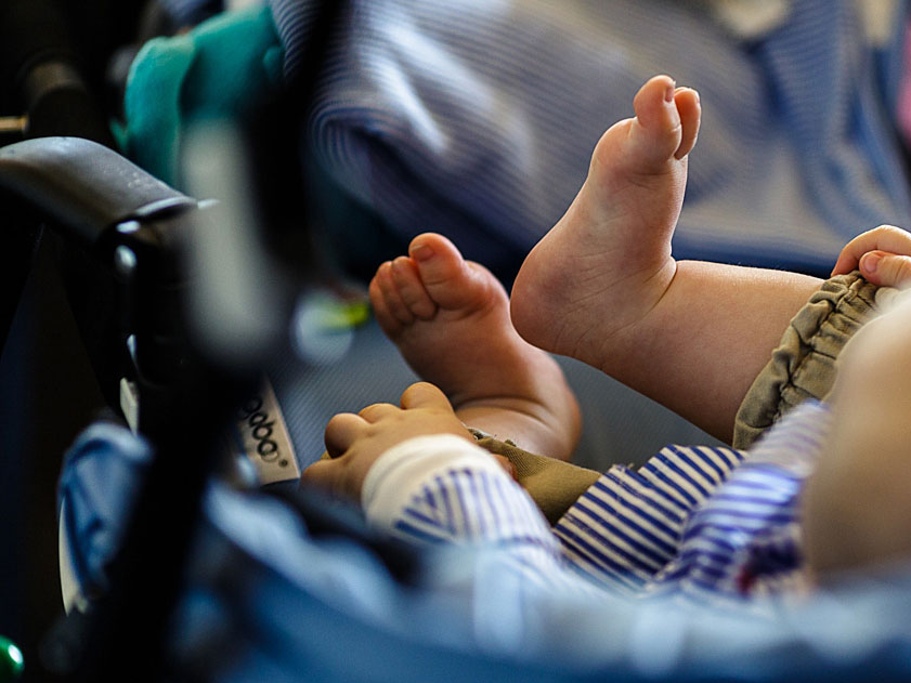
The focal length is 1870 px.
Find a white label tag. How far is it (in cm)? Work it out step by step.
Pixel: (267, 437)
Opposite edges: (262, 378), (278, 482)
Apparent span = √((278 - 262)² + (482 - 378)²) = 105 px
True span ≈ 4.4 cm
Depth = focal length · true span / apparent span = 1870 · 4.4 / 105 = 78.4 cm
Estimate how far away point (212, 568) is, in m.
0.620
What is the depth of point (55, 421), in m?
0.853
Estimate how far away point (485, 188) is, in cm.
108.4
